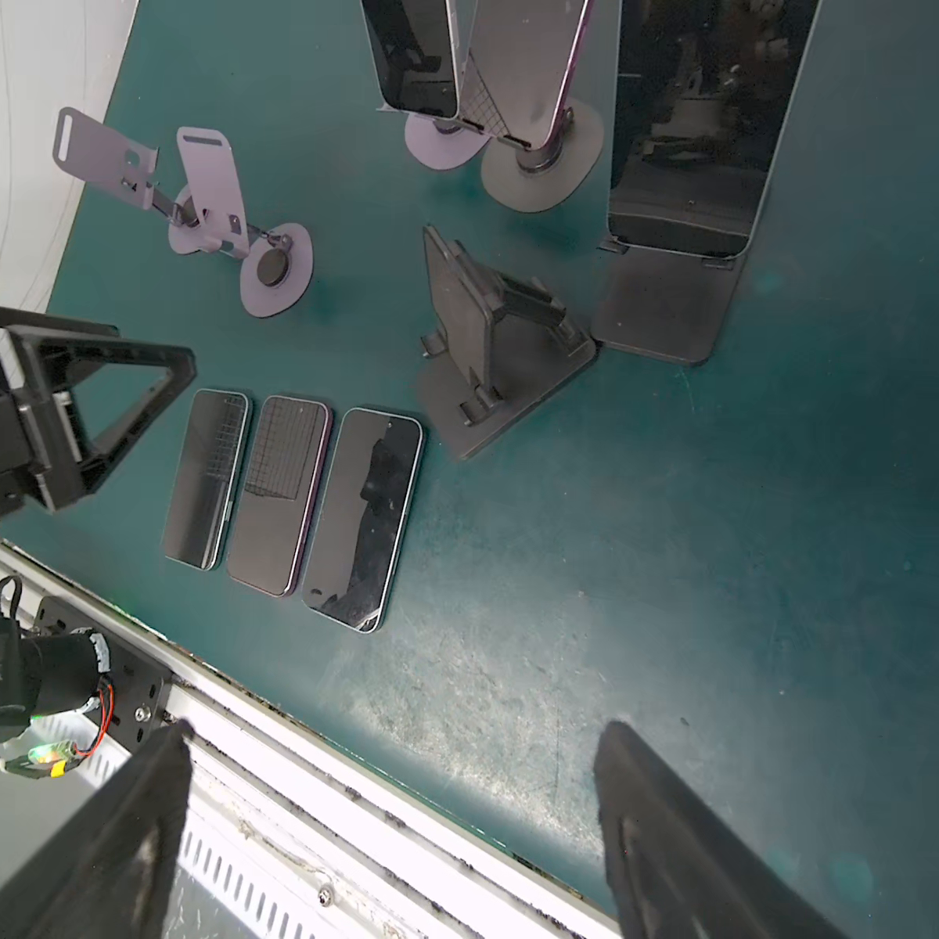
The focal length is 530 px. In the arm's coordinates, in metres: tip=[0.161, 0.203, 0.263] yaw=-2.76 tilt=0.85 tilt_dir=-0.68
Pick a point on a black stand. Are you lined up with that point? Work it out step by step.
Black stand: at (663, 310)
Going straight down, the gripper lands at: (595, 644)
Offset right in the picture: about 0.058 m
Offset up in the picture: about 0.182 m
Picture right, in the arm's axes = (cos(yaw), sin(yaw)) = (cos(-2.76), sin(-2.76)) = (-0.928, -0.372)
Picture up, in the arm's axes = (-sin(yaw), cos(yaw)) = (0.372, -0.928)
Move = offset right * picture right + offset up * picture up = 0.058 * (-0.928, -0.372) + 0.182 * (0.372, -0.928) = (0.014, -0.190) m
New position = tip + move = (0.161, 0.203) + (0.014, -0.190) = (0.175, 0.013) m
Length of the move = sqrt(0.014^2 + (-0.190)^2) = 0.191 m
Lined up (within 0.02 m)? 0.191 >= 0.02, so no
